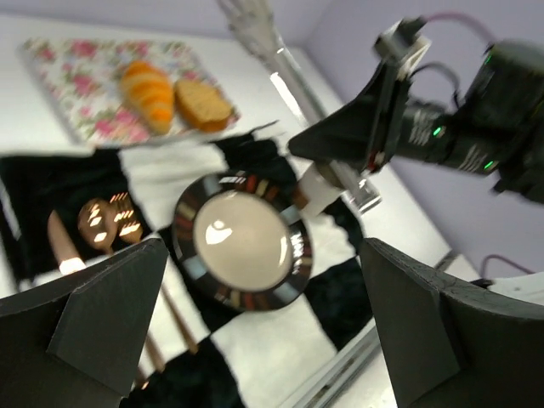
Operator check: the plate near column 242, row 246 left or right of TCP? left
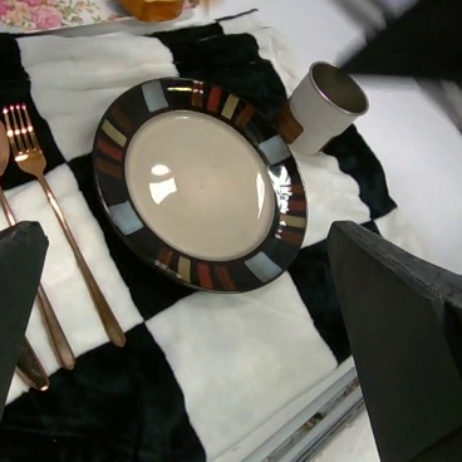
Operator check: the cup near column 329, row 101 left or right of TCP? right
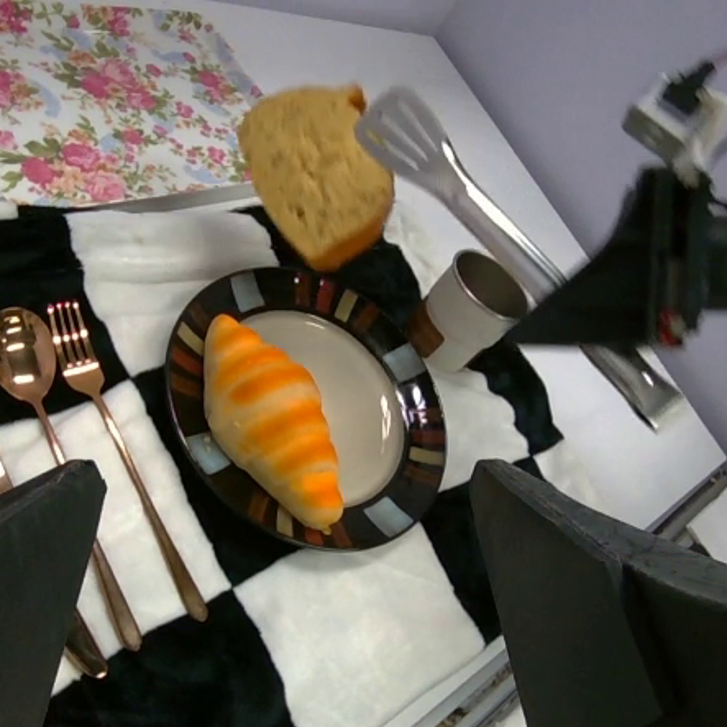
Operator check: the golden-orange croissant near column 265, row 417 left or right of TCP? left
